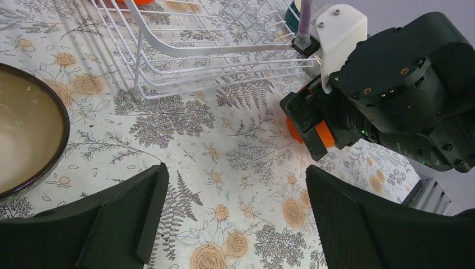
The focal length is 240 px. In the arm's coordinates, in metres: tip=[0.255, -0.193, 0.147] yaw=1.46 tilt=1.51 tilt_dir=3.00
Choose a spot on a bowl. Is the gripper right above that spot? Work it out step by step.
Bowl: at (33, 112)
Where the gripper would land: (167, 222)
Error right in the picture ≈ -0.134 m
Error up in the picture ≈ 0.058 m
Picture right, in the arm's axes = (cos(yaw), sin(yaw)) = (cos(1.46), sin(1.46)) = (0.111, 0.994)
Picture up, in the arm's axes = (-sin(yaw), cos(yaw)) = (-0.994, 0.111)
Move = error right * picture right + error up * picture up = -0.134 * (0.111, 0.994) + 0.058 * (-0.994, 0.111) = (-0.073, -0.127) m
Target = tip + move = (0.255, -0.193) + (-0.073, -0.127) = (0.182, -0.320) m
Length of the move = sqrt((-0.073)^2 + (-0.127)^2) = 0.146 m
Lined up (within 0.02 m)? 0.146 >= 0.02, so no
